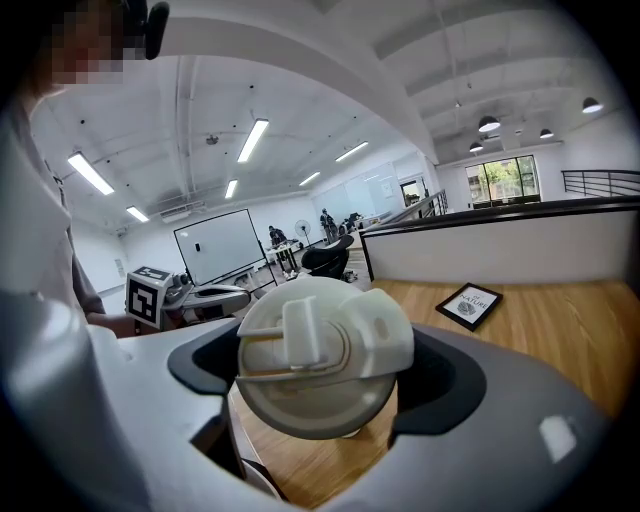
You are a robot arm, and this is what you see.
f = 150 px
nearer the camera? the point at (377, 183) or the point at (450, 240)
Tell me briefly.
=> The point at (450, 240), by the look of it.
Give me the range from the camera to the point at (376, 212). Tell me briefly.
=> Close to 4.92 meters.
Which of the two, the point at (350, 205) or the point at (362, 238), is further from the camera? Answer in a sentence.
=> The point at (350, 205) is more distant.
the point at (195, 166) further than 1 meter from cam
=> Yep
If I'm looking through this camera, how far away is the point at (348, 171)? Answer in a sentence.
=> I'd say 5.21 meters.
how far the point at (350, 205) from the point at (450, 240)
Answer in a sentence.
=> My estimate is 5.26 meters.
